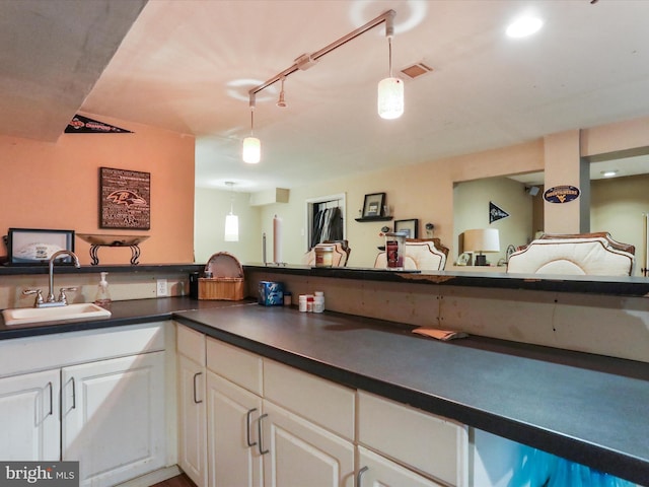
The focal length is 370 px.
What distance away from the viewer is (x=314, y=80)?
7.84ft

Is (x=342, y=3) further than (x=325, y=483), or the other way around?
(x=342, y=3)

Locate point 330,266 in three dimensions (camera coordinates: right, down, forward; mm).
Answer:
(29, 117, 1883)

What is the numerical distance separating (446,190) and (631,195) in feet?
10.4

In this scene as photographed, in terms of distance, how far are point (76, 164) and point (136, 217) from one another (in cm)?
59

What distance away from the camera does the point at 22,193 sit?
2.71 metres

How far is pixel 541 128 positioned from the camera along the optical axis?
3.33 meters

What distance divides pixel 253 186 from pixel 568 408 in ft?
20.4

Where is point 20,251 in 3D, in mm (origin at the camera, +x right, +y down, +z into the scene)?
(-2201, 55, 2662)

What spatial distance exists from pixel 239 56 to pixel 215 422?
1.86 m

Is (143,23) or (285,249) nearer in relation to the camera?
(143,23)

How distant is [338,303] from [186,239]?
7.31 feet

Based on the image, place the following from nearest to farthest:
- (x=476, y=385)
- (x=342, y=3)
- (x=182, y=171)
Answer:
(x=476, y=385) → (x=342, y=3) → (x=182, y=171)

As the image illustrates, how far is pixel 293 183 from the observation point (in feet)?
20.5

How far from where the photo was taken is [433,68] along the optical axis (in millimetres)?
2225

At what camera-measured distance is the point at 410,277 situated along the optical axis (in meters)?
1.43

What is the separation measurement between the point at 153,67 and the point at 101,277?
4.16 feet

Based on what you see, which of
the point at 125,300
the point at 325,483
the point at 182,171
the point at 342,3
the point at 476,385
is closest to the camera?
the point at 476,385

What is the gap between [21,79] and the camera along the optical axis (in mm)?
1478

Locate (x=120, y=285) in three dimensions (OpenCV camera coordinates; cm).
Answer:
(-124, 26, 223)

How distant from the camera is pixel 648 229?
5.18m

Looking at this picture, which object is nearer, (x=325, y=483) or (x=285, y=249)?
(x=325, y=483)

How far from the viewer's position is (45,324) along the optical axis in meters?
1.54
